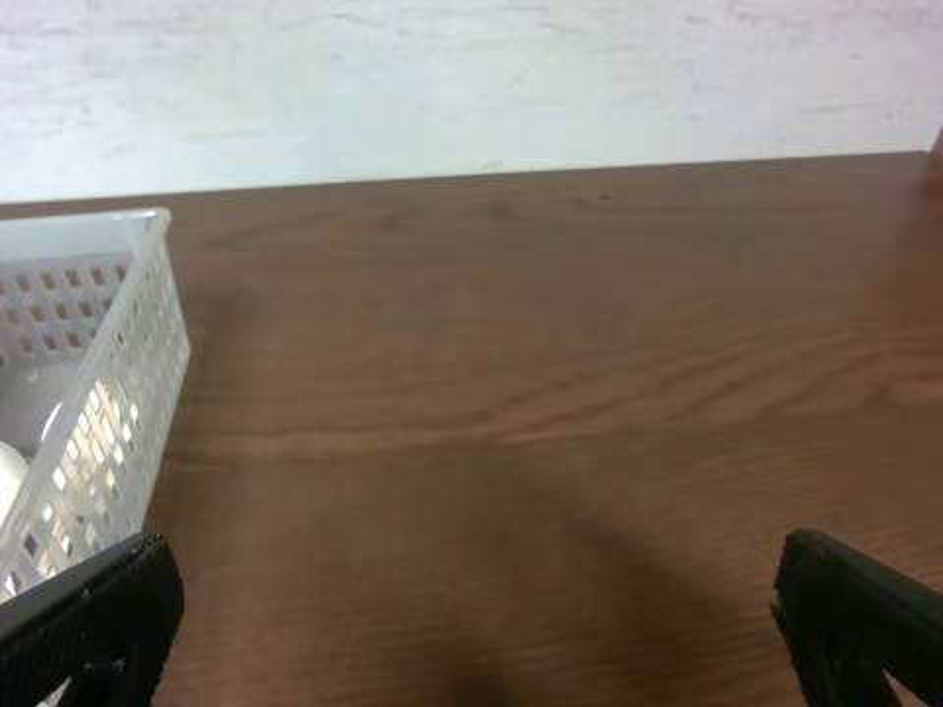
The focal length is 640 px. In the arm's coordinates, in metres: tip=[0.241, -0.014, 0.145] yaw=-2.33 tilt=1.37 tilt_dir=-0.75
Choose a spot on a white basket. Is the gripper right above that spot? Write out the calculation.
White basket: at (20, 323)
Where the gripper would land: below the image
Error right in the image ~ -0.264 m
Error up in the image ~ 0.248 m
Image right, in the arm's axes = (cos(yaw), sin(yaw)) = (cos(-2.33), sin(-2.33)) = (-0.688, -0.725)
Image up, in the arm's axes = (-sin(yaw), cos(yaw)) = (0.725, -0.688)
Move = error right * image right + error up * image up = -0.264 * (-0.688, -0.725) + 0.248 * (0.725, -0.688) = (0.361, 0.021) m
Goal = tip + move = (0.241, -0.014) + (0.361, 0.021) = (0.602, 0.007) m
Length of the move = sqrt(0.361**2 + 0.021**2) = 0.362 m
Lined up (within 0.02 m)? 0.362 >= 0.02, so no
